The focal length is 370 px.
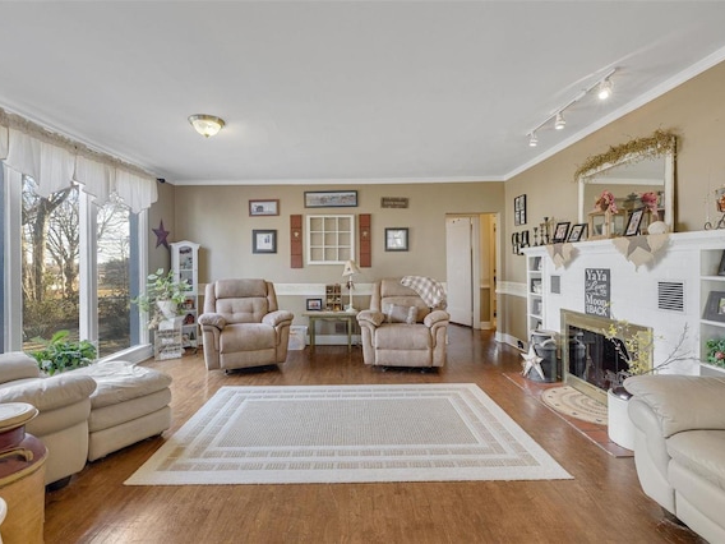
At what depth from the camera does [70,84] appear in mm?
2542

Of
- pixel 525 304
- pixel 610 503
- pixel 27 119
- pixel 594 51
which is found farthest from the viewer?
pixel 525 304

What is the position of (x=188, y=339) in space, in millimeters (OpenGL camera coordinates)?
(-2427, -931, -5061)

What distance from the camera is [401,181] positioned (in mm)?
5513

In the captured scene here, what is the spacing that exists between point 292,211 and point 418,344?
9.15 feet

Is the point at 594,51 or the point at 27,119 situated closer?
the point at 594,51

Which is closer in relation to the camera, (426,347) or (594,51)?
(594,51)

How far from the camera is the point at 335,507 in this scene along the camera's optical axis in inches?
73.5

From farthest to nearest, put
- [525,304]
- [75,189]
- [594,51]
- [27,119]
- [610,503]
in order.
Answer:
[525,304] → [75,189] → [27,119] → [594,51] → [610,503]

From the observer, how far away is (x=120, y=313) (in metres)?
4.31

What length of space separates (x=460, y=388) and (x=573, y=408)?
925 millimetres

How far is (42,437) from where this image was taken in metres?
1.91

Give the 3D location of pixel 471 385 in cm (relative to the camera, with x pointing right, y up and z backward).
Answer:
(106, -111, -365)

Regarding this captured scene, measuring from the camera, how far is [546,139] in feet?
13.0

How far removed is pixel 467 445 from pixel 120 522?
1999 mm

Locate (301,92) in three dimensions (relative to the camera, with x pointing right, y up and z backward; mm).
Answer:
(-455, 1337, -2741)

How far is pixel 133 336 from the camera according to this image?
4.53m

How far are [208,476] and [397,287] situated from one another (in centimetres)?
314

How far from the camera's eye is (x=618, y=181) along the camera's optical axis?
127 inches

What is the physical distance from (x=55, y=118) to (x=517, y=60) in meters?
3.66

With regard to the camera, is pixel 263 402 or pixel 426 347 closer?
pixel 263 402

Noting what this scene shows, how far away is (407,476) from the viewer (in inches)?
82.9

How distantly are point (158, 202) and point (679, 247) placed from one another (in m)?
5.60
